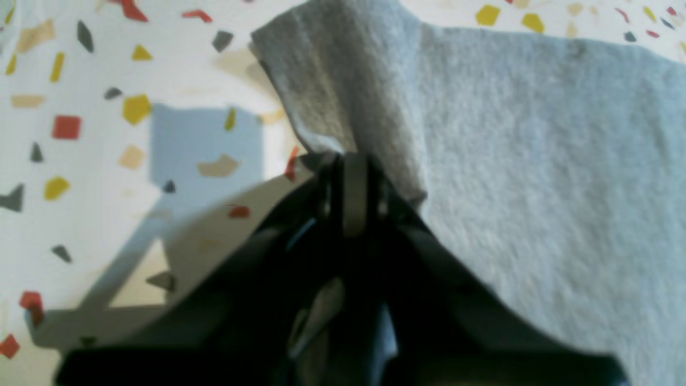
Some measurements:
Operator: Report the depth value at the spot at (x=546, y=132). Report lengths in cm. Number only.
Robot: 15.8
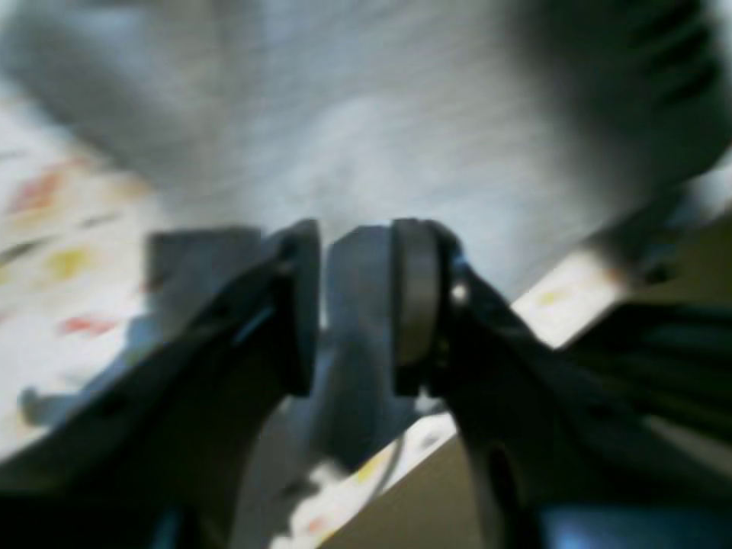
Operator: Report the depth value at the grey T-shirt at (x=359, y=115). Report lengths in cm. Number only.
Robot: 17.0
